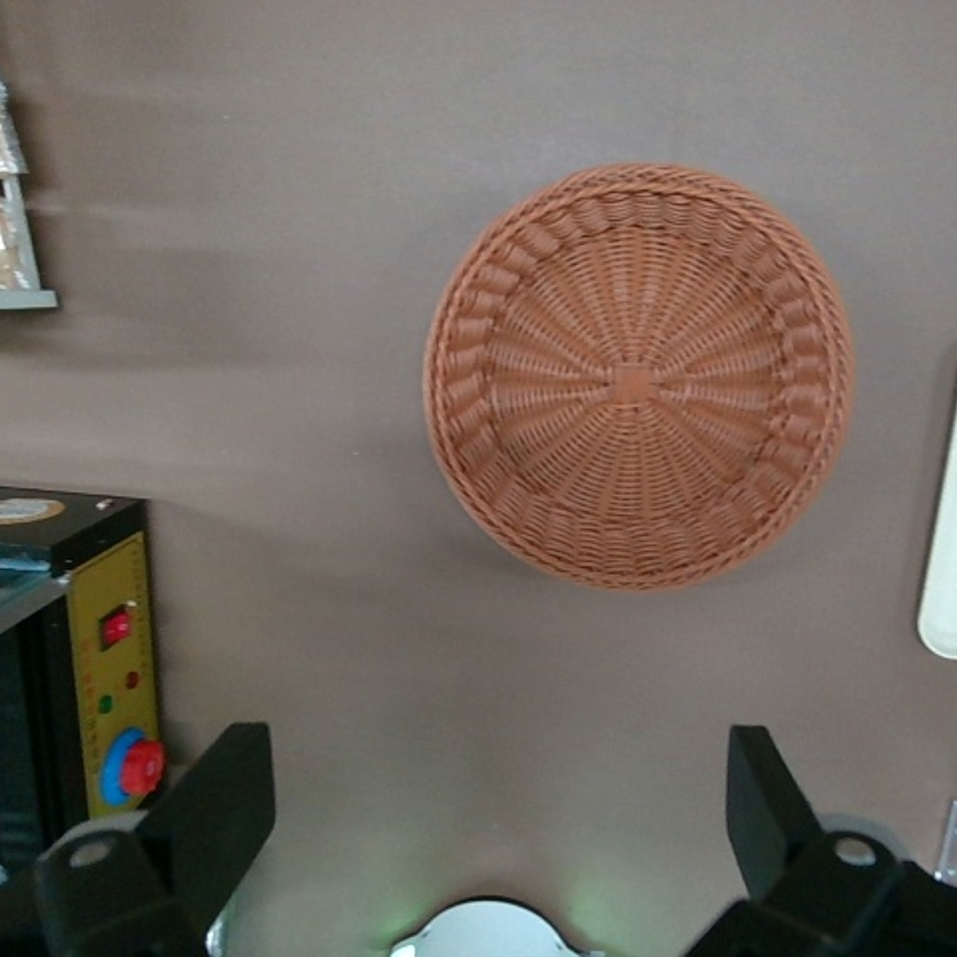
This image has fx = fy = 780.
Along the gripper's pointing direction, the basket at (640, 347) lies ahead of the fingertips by 16.6 inches.
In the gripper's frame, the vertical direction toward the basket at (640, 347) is up.
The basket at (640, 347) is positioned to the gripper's right.
